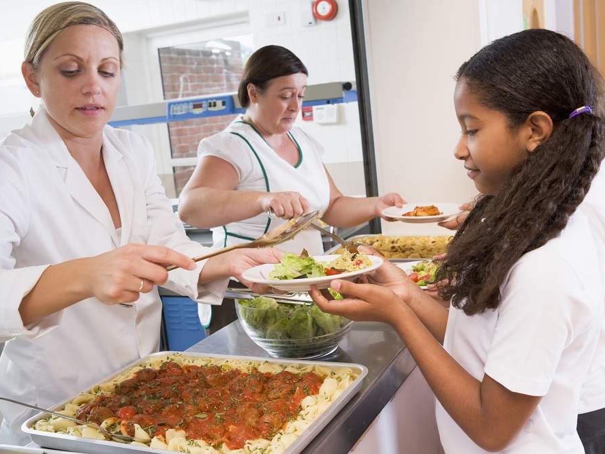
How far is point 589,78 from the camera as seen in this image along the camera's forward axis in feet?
3.51

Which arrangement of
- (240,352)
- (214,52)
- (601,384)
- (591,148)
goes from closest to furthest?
(591,148), (601,384), (240,352), (214,52)

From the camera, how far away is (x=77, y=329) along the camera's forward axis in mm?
1495

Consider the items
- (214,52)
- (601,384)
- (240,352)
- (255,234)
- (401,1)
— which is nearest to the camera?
(601,384)

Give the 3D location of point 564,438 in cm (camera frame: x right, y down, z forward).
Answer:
(49, 40, 109)

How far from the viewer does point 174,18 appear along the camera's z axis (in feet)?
15.8

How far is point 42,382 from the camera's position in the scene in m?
1.45

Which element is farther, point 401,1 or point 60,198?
point 401,1

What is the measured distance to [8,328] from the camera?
1.13m

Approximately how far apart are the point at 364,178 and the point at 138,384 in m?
2.51

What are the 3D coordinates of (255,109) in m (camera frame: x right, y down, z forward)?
(-0.19, -0.49, 2.43)

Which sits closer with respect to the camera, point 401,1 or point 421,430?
point 421,430

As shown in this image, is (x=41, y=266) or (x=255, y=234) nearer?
(x=41, y=266)

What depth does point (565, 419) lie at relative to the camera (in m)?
1.07

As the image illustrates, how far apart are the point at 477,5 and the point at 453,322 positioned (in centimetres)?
249

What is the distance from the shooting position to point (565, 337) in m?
0.96

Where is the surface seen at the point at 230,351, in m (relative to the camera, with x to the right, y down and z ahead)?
(-0.20, 0.35, 1.64)

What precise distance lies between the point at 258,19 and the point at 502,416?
12.7ft

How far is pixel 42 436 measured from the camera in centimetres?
115

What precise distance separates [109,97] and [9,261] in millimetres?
502

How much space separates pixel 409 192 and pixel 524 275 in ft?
8.61

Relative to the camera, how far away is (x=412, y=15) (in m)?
3.33

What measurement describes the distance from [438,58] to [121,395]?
2.70m
